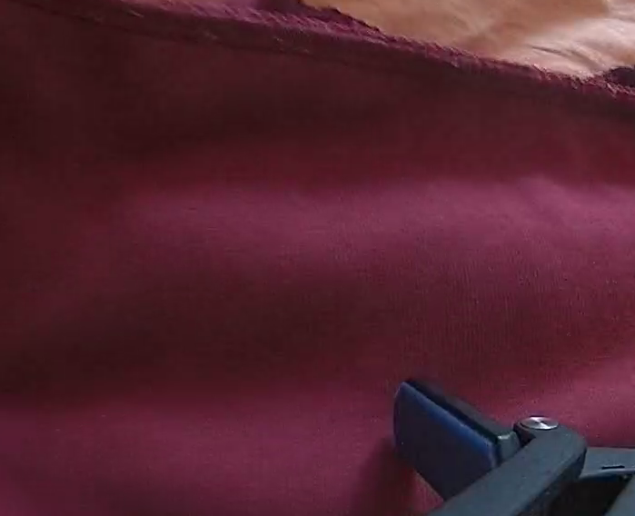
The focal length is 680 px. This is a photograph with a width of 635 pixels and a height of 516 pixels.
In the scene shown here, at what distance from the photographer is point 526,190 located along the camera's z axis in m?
0.214

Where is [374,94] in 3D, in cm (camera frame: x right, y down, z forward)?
(1.8, -4.8, 20.0)

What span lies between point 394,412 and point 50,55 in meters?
0.124

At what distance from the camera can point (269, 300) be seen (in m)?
0.168

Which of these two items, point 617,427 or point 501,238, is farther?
point 501,238

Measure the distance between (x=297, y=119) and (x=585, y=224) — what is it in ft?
0.334

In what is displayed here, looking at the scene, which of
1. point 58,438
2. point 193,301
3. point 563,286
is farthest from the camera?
point 563,286

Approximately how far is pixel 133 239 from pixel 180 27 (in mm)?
62

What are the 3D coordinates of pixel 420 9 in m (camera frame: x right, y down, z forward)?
(0.039, -0.086, 0.228)

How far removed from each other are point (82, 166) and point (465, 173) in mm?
116

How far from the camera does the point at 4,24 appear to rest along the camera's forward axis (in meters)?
0.152

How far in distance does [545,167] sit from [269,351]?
0.121m

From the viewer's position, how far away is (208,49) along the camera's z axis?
7.16 inches

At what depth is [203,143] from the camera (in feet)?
0.591

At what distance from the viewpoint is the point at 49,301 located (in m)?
0.152

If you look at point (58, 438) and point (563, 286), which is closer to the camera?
point (58, 438)

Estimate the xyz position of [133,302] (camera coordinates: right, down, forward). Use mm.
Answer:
(-44, 11, 158)

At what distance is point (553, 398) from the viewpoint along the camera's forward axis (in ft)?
0.590

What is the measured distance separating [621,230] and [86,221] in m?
0.173

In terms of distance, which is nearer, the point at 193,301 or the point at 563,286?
the point at 193,301

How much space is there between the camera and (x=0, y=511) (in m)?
0.130

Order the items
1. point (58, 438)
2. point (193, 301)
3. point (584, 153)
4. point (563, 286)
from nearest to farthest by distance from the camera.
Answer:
point (58, 438) → point (193, 301) → point (563, 286) → point (584, 153)

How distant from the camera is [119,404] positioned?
0.149 m
